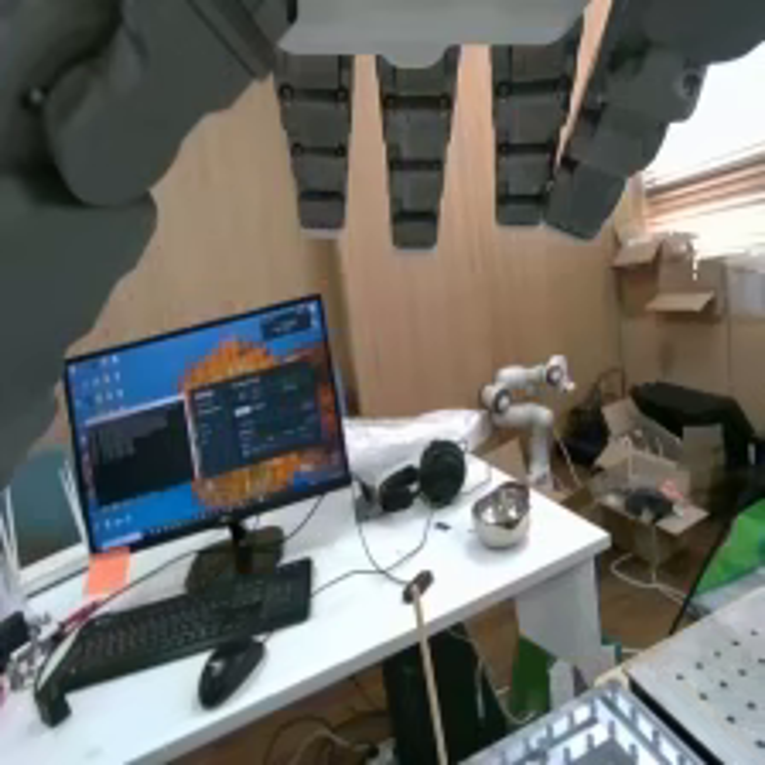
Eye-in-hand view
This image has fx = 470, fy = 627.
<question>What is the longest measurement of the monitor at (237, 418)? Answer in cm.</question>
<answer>54.9 cm</answer>
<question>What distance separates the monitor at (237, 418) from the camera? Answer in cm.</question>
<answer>100.2 cm</answer>
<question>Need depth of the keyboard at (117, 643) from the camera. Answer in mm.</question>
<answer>820 mm</answer>
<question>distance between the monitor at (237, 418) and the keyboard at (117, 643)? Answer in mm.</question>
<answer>376 mm</answer>
